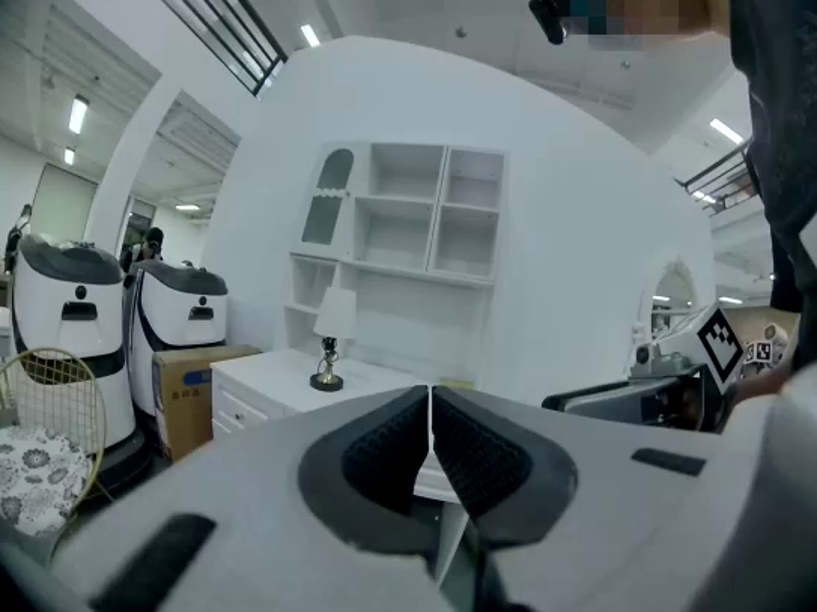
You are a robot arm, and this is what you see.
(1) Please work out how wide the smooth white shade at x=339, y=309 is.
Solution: 130 millimetres
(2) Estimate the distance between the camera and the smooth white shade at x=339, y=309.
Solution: 769 millimetres
